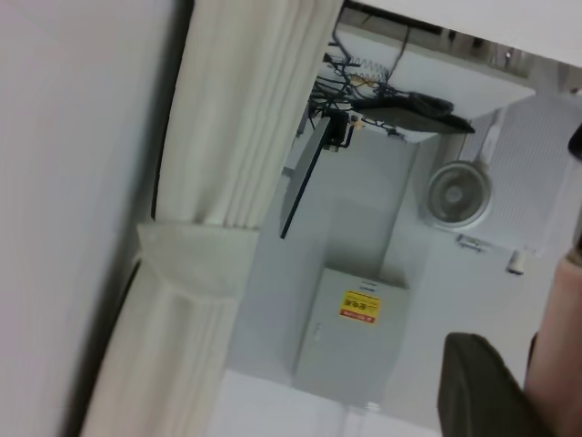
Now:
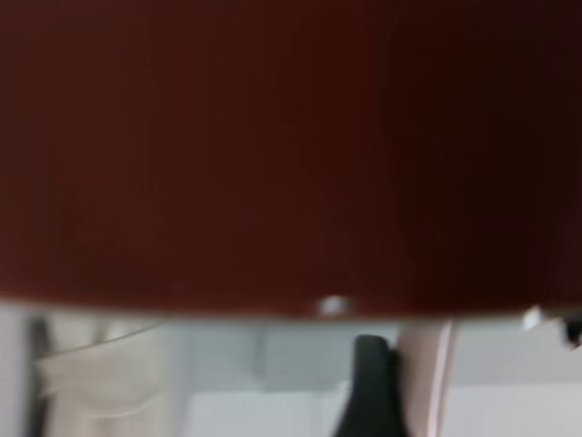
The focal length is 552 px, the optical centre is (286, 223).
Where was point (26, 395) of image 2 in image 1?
[105, 247]
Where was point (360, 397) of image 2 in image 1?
on the gripper
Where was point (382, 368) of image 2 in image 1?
on the gripper
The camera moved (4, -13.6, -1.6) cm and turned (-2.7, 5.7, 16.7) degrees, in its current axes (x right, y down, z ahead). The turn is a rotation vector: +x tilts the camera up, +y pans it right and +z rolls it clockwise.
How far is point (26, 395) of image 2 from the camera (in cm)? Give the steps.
In image 1: (105, 247)
Lens distortion: small
Corrected for the turn = (105, 247) rotated by (2.7, -5.7, -16.7) degrees = (55, 283)
Parallax in y = 283 - 395 = -112 px
Pixels from centre = 283 - 223 = 60 px
Depth = (focal length * move down - pixels from centre * move ahead) / parallax = (552 * (-13.6) - 60 * (-1.6)) / (-112) = (-7507.2 - (-96)) / (-112) = -7411.2 / (-112) = 66.2 cm
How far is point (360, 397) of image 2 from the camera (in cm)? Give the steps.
In image 1: it moves with the camera, so can't triangulate
Depth: about 9.7 cm
